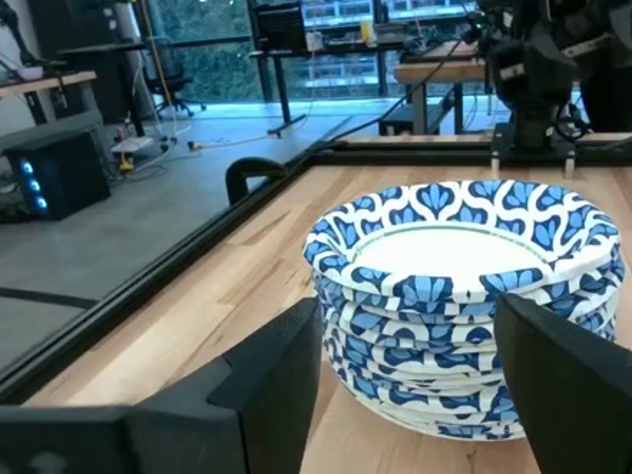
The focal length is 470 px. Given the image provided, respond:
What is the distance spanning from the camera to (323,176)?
29.40 inches

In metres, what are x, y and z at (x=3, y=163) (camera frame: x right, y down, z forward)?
(-2.406, -0.567, 3.828)

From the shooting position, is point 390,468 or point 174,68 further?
point 174,68

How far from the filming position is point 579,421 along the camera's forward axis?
6.7 cm

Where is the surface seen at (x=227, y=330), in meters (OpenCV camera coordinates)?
(-0.075, 0.080, 0.410)

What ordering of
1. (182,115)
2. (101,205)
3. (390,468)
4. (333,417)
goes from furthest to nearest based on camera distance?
(182,115), (101,205), (333,417), (390,468)

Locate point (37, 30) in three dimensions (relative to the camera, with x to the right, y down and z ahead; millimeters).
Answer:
(-2043, -1528, 3624)

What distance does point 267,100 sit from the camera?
447.1cm

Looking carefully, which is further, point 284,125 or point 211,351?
point 284,125

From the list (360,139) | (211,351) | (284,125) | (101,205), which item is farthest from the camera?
(284,125)

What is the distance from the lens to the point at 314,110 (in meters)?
4.37

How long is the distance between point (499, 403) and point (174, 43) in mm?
4832

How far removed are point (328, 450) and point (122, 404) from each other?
0.16 metres

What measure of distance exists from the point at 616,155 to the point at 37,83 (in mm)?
2912

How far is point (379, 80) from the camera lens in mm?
4080

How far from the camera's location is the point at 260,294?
456mm

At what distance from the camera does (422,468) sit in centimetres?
25.8

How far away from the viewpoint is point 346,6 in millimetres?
3551

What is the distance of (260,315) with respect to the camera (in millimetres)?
423

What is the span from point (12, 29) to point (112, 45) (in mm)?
662

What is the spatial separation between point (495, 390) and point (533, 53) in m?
0.40

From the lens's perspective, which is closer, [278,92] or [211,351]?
[211,351]

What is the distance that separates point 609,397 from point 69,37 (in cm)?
449.0
